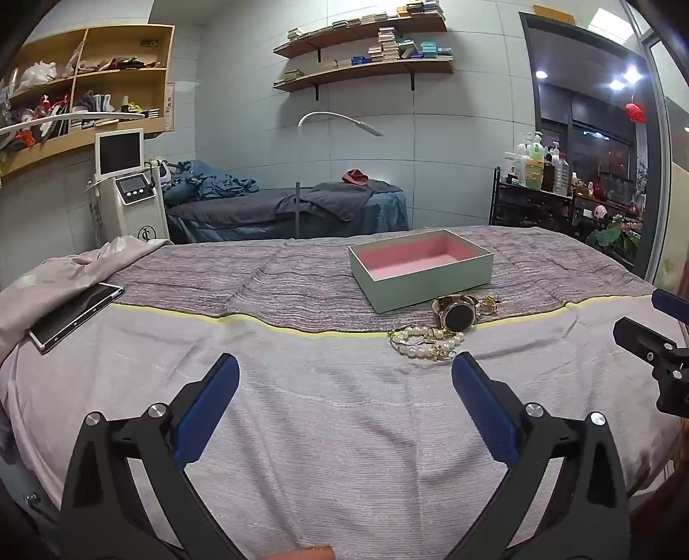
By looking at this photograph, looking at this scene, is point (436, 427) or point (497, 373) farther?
point (497, 373)

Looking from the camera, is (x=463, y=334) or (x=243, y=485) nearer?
(x=243, y=485)

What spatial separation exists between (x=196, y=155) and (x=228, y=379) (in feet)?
10.215

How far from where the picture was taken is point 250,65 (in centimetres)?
166.1

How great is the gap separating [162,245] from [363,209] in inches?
30.41

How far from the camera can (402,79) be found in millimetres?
1255

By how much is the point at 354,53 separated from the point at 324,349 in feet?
6.156

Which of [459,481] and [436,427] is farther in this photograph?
[436,427]

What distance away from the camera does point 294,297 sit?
398 mm

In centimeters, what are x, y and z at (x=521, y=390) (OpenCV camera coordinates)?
(15.6, 9.9, 17.9)

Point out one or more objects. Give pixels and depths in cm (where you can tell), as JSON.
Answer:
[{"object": "watch", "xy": [457, 313], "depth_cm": 28.4}, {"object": "box", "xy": [420, 269]}, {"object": "tablet", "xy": [75, 316]}, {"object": "bed cover", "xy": [336, 422], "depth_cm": 19.2}, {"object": "pearl bracelet", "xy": [426, 340]}]

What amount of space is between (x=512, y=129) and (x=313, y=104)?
1.335 meters

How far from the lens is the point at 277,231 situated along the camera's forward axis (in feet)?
3.857

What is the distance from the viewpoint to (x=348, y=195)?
1.062m

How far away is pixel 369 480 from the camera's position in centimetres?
14.4

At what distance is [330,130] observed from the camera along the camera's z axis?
63.86 inches

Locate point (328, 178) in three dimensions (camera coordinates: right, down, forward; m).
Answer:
(-0.110, -0.699, 1.776)

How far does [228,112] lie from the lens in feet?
6.427
